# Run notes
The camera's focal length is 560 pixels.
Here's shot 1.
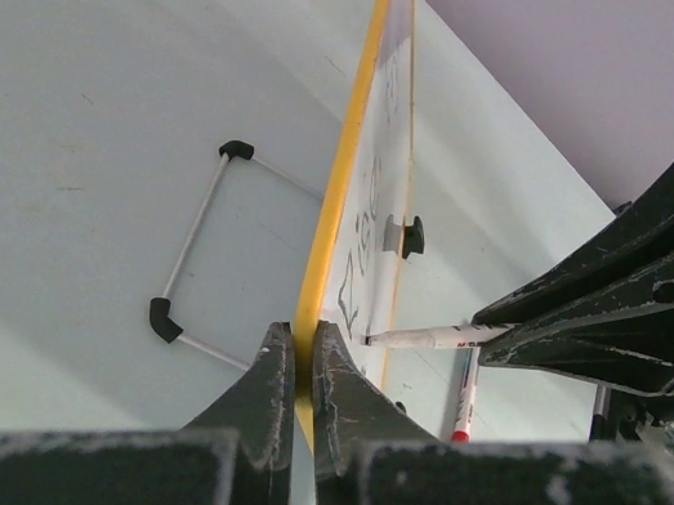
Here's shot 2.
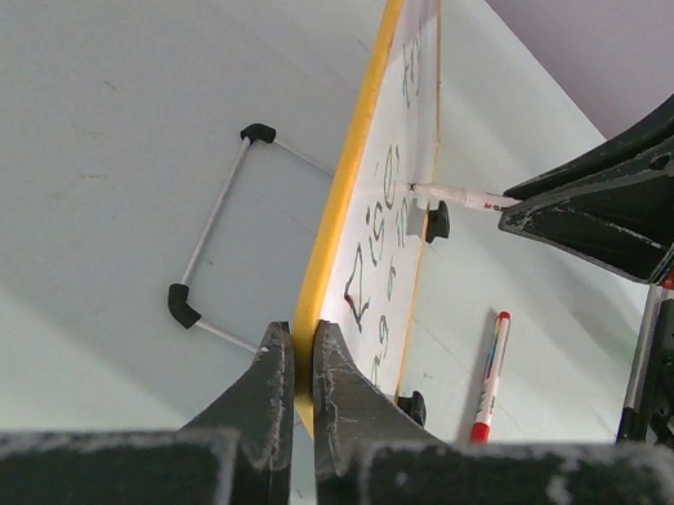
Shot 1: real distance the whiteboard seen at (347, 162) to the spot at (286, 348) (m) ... 0.07
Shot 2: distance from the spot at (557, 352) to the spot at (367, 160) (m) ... 0.36
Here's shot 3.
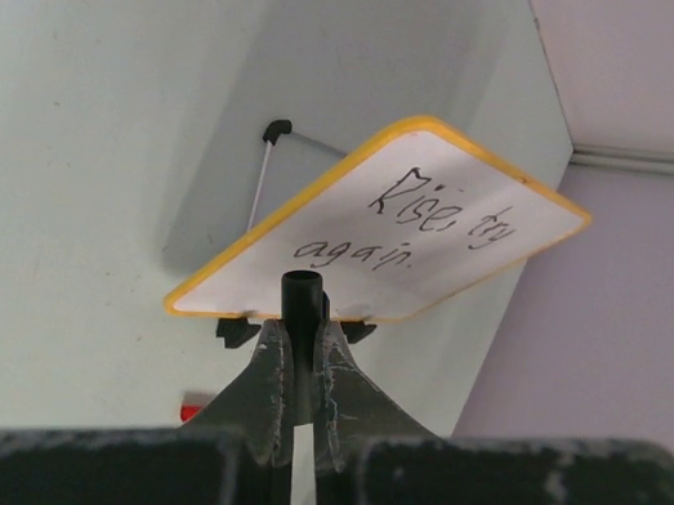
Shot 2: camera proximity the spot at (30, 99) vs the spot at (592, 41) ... spot at (30, 99)
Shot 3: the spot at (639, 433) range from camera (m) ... 0.72
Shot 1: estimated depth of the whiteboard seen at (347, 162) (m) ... 0.16
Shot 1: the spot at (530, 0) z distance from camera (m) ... 0.67
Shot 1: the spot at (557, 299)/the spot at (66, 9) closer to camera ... spot at (557, 299)
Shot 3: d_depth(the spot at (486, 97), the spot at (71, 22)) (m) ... 0.36
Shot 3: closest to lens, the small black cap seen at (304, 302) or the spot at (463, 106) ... small black cap seen at (304, 302)
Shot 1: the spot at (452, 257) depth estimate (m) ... 0.49
